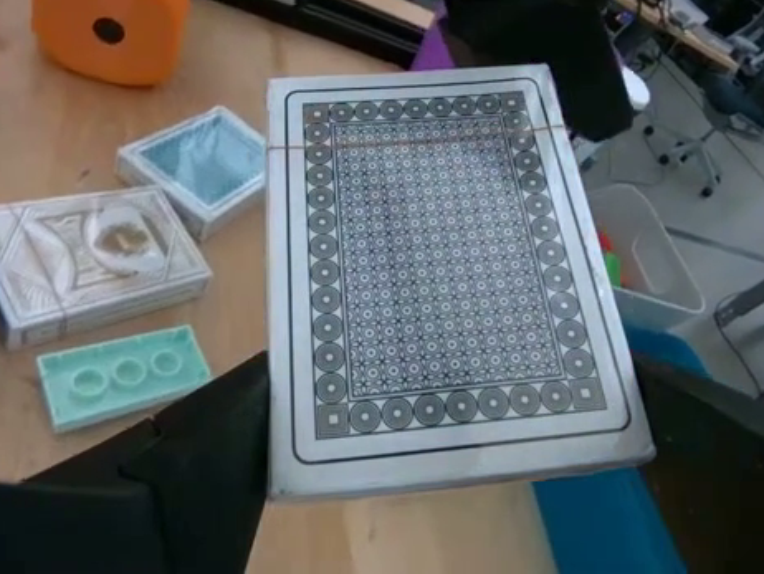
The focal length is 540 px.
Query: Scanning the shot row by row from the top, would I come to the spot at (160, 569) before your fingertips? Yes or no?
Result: No.
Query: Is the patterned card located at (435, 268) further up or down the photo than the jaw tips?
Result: The patterned card located at (435, 268) is further up in the photo.
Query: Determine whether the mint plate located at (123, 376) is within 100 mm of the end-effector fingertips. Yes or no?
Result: no
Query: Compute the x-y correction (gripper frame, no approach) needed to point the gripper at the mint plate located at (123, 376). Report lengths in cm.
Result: The alignment correction needed for the mint plate located at (123, 376) in the gripper's frame is 13 cm to the left and 6 cm down.
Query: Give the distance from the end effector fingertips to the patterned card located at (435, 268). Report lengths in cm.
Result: The distance from the fingertips to the patterned card located at (435, 268) is 2 cm.
